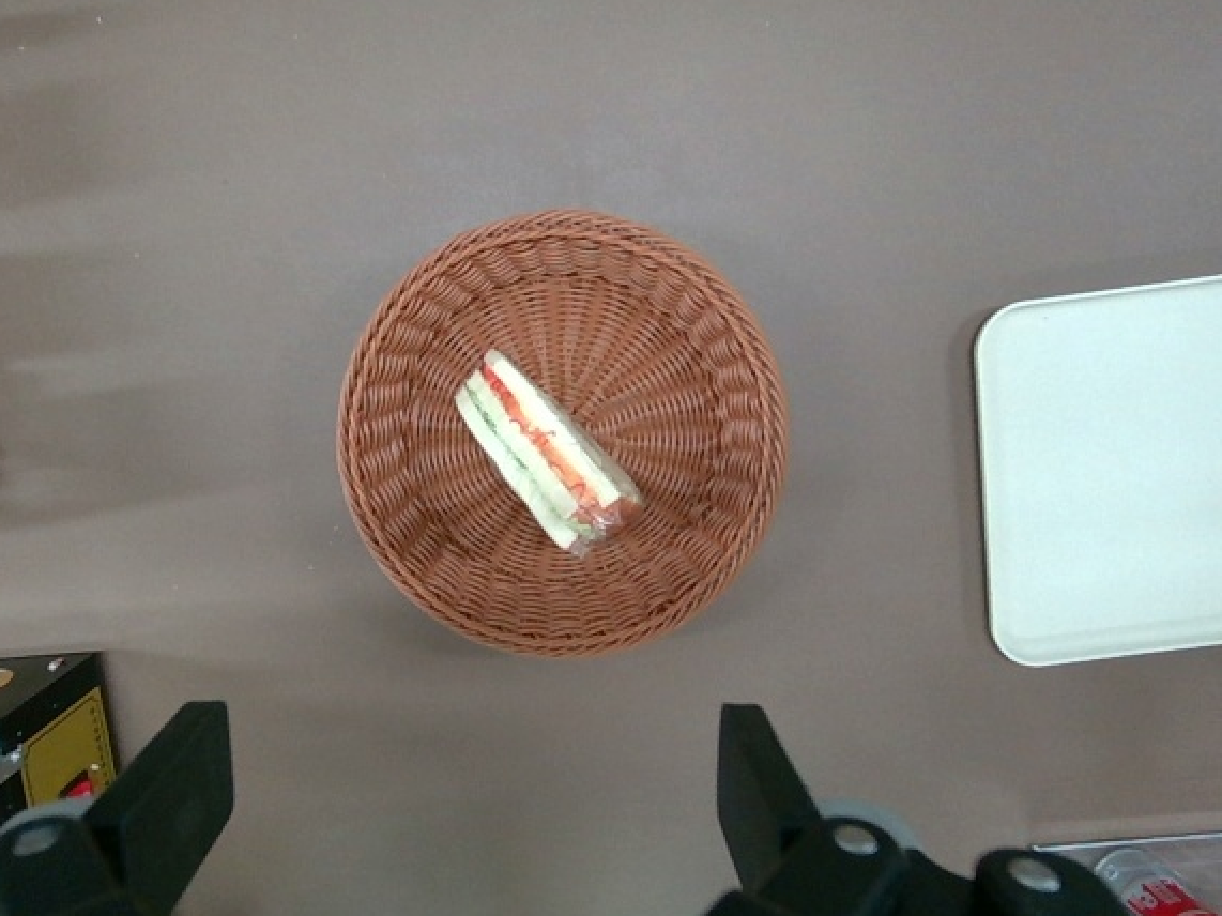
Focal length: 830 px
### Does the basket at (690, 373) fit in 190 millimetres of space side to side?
No

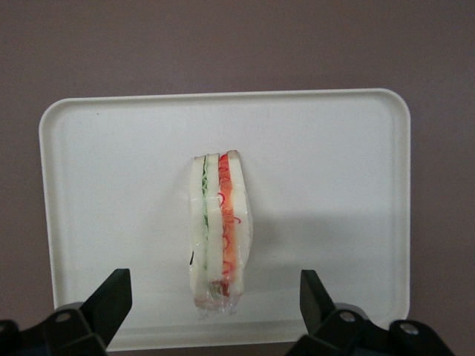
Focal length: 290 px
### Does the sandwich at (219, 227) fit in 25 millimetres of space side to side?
No

